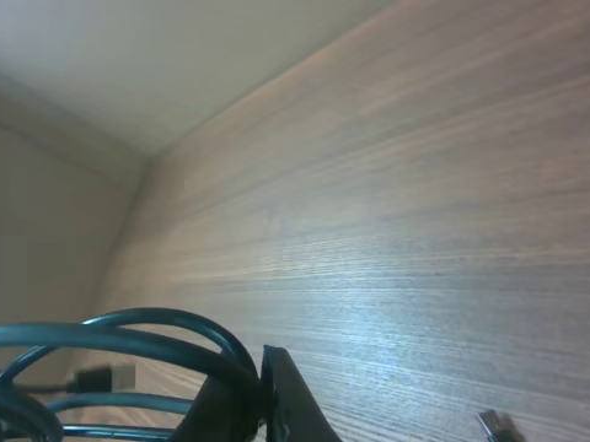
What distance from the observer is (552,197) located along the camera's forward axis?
299mm

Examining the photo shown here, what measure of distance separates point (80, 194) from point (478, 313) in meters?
0.94

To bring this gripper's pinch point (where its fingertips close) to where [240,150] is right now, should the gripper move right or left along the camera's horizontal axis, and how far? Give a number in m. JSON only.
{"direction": "left", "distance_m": 0.088}

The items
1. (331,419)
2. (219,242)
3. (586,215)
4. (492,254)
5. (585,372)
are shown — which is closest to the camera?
(585,372)

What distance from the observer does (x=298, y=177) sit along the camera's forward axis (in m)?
0.53

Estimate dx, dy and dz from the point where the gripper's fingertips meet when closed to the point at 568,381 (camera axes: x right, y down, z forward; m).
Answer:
(0.168, 0.059, 0.153)

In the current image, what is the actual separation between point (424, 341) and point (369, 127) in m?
0.26

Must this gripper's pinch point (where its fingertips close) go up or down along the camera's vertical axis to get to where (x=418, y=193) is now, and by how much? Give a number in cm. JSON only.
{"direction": "up", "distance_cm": 6.0}

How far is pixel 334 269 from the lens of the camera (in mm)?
415

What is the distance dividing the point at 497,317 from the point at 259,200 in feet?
1.18

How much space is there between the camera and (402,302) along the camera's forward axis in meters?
0.34

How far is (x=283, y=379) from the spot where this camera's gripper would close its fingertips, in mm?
23

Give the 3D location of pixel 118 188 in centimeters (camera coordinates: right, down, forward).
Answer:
(-46.7, -8.6, 101.5)

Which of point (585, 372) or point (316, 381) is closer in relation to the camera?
point (585, 372)

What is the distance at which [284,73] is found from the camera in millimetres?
702

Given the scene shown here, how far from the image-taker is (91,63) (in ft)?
2.56

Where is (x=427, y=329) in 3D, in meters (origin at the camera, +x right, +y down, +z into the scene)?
(0.102, 0.085, 0.320)

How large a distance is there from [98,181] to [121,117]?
0.585 feet

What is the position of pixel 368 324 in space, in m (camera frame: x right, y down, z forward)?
(0.064, 0.092, 0.360)

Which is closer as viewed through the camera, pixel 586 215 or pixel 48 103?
pixel 586 215

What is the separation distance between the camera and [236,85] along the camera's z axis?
766mm

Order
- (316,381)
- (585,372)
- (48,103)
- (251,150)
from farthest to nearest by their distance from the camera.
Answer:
1. (48,103)
2. (251,150)
3. (316,381)
4. (585,372)

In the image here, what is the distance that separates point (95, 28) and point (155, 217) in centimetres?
38.6

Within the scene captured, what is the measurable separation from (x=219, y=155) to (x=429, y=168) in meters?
0.46

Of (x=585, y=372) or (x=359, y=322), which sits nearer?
(x=585, y=372)

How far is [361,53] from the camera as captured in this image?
55.2 centimetres

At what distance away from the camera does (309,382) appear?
14.80 inches
